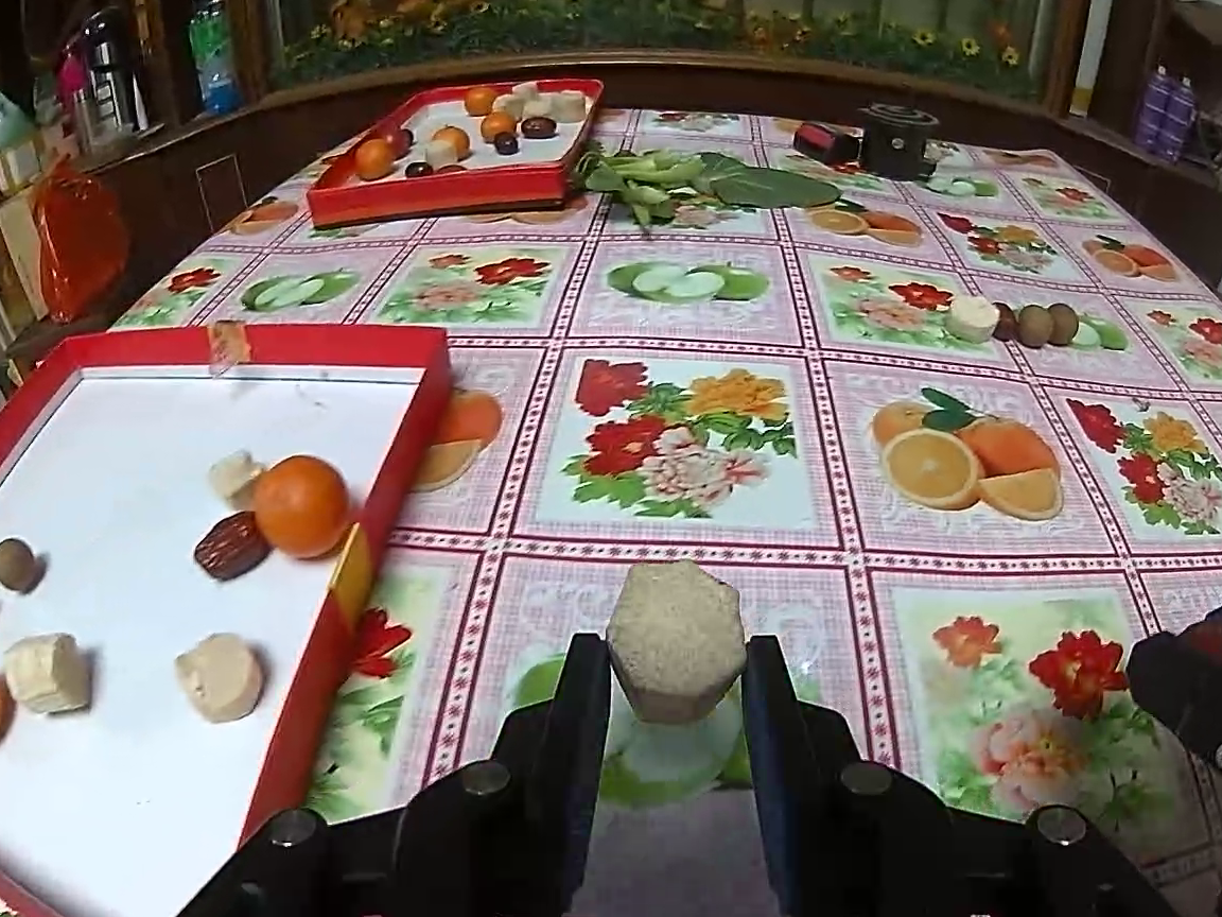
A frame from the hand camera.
required jaw opening for the pale hexagonal fruit chunk (cm): 2.5
depth reading for the dark red date (cm): 18.4
